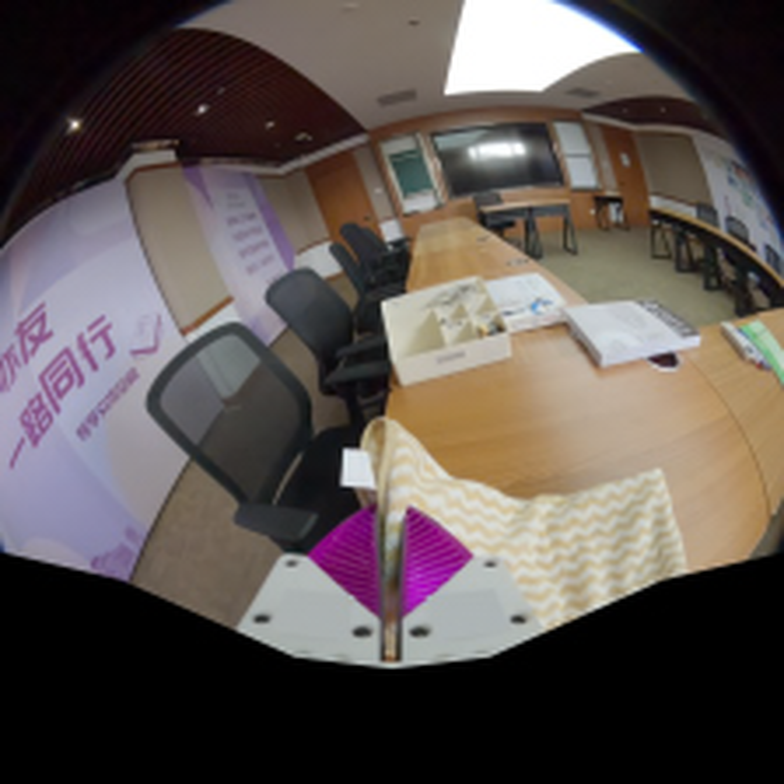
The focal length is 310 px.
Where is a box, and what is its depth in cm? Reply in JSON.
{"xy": [449, 327], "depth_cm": 55.6}
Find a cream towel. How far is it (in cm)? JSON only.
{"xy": [575, 530], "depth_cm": 23.7}
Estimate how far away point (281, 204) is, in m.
4.119
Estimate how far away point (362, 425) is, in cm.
105.7
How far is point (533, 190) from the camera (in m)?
4.221
